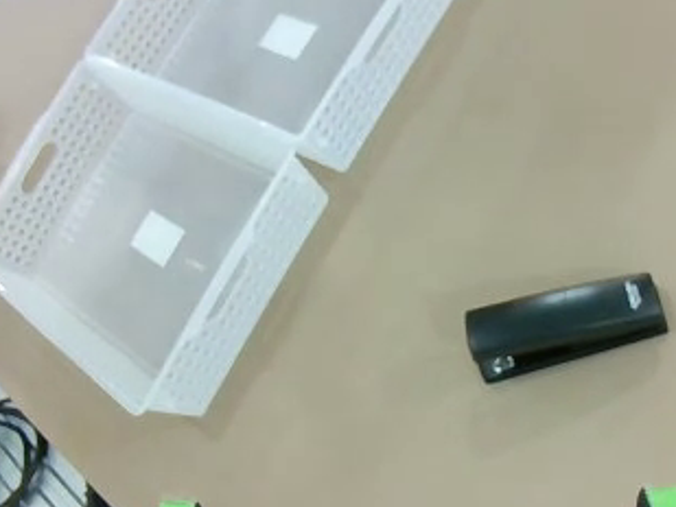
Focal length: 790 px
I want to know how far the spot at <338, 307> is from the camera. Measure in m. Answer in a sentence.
The range from the camera to the spot at <338, 307> is 0.561 m.
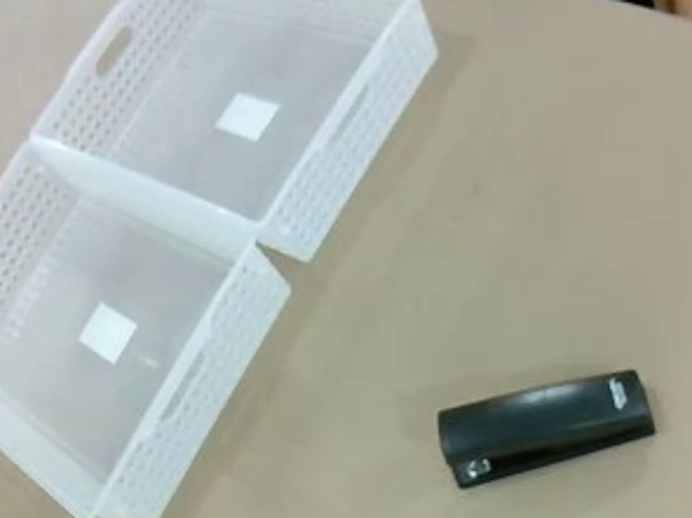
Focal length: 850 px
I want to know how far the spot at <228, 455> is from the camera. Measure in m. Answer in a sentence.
The range from the camera to the spot at <228, 455> is 0.561 m.
